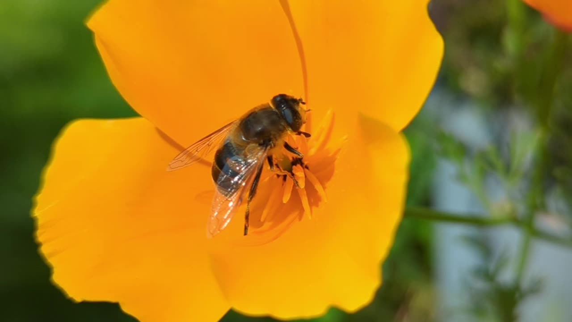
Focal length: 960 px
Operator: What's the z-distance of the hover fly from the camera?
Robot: roughly 9.2 cm
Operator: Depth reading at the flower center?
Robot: roughly 9.4 cm
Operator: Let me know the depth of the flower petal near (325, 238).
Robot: roughly 8.2 cm
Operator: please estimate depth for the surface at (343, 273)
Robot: roughly 7.8 cm
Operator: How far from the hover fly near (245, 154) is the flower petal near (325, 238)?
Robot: roughly 1.5 cm
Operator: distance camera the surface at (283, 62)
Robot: roughly 9.3 cm
